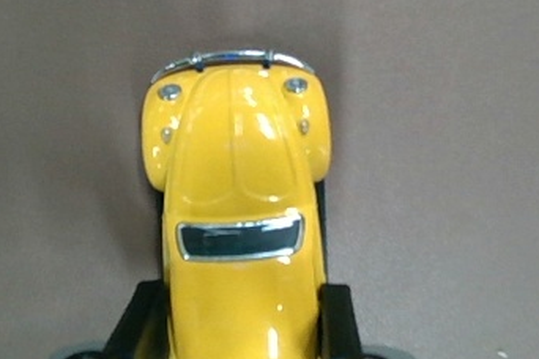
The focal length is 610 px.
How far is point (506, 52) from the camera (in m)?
0.170
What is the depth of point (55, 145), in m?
0.159
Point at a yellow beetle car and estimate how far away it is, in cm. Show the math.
Location: (241, 246)
Opposite edges: (164, 254), (323, 244)
Apparent size = √((323 - 164)² + (254 - 244)²) = 159 px
True size ≈ 3.7 cm
Distance = focal length × true size / apparent size = 610 × 3.7 / 159 = 14.2 cm
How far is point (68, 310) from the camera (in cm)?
16.7
